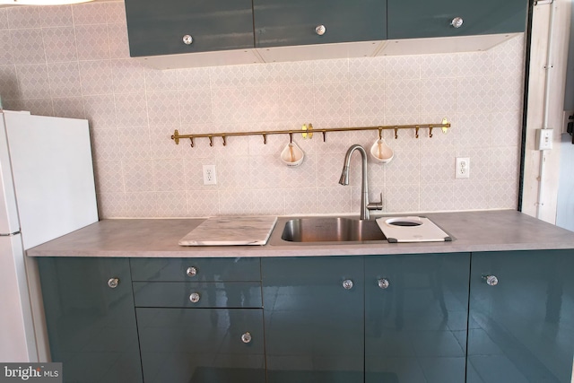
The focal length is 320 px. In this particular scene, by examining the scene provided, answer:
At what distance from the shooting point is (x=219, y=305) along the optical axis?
1.38 m

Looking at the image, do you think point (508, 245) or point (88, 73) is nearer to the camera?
point (508, 245)

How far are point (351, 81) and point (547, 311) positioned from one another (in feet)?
4.53

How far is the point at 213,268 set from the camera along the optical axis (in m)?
1.37

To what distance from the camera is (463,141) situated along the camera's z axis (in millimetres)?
1753

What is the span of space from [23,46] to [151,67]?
0.77 meters

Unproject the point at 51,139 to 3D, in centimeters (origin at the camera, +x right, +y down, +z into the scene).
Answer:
(-116, -26, 157)

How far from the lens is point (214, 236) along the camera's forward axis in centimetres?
146

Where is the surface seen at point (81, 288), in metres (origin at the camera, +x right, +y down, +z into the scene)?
(-0.93, 0.44, 1.45)

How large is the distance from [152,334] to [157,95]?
1264 millimetres

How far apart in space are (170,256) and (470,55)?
1.80 metres

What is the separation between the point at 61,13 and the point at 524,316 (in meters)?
2.77

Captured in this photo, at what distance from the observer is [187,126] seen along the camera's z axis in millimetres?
1843

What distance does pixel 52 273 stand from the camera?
1.44 metres

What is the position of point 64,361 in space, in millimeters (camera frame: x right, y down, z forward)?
(-1051, 799, 1506)

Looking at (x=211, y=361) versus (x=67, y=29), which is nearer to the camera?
(x=211, y=361)

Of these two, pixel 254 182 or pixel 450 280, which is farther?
pixel 254 182

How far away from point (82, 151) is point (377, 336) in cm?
181

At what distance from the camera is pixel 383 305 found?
4.42ft

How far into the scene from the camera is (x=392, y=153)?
1.74 meters

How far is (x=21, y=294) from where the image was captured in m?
1.38
